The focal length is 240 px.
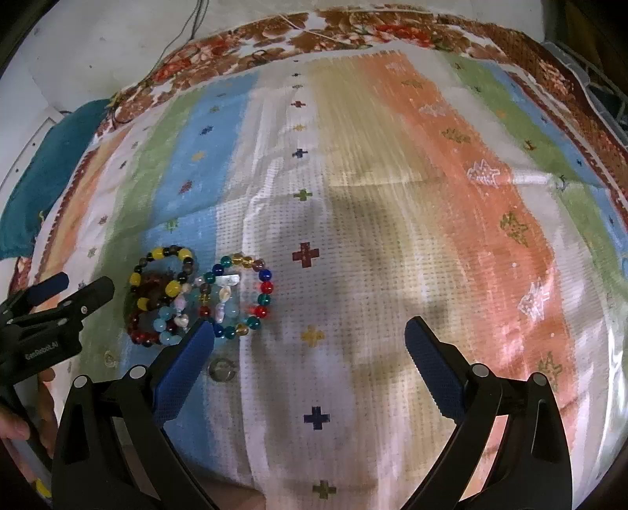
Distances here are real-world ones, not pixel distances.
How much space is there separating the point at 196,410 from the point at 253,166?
236 mm

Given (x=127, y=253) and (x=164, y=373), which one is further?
(x=127, y=253)

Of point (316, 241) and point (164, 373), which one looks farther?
point (316, 241)

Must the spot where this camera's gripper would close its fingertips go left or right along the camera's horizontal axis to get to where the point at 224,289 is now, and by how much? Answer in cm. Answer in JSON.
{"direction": "left", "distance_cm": 6.6}

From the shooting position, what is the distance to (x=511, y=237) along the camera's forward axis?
159 mm

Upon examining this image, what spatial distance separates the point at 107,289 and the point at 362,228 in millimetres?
200

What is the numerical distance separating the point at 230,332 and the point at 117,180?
0.369 m

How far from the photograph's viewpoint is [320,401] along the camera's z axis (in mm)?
135

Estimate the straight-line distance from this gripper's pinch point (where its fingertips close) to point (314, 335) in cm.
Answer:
3.1

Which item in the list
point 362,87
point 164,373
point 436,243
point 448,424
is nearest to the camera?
point 164,373

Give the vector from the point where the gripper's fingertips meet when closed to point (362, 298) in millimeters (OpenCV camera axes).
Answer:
(32, -8, 32)

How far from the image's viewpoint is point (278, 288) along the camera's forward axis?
0.572 ft

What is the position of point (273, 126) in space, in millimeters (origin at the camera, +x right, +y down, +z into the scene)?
(-50, -163, 268)

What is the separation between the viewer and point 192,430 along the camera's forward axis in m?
0.136

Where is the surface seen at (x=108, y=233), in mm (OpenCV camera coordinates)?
(-294, -33, 253)

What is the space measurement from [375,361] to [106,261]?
0.332 metres

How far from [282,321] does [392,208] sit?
12.2 centimetres

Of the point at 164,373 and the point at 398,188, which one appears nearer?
the point at 164,373

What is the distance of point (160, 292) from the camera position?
180 mm

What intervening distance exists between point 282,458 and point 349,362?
8.5 centimetres

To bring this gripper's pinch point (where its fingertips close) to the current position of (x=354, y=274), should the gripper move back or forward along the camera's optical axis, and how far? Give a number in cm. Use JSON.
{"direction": "forward", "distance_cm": 4.0}

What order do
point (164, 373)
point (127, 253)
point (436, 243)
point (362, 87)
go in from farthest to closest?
point (362, 87) > point (127, 253) > point (436, 243) > point (164, 373)

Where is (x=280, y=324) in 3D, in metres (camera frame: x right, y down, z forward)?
(-0.023, 0.047, 0.163)

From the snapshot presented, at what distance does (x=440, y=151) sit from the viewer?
211 millimetres

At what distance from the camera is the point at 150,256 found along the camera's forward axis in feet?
0.685

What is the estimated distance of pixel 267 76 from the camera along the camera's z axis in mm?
358

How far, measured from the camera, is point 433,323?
146mm
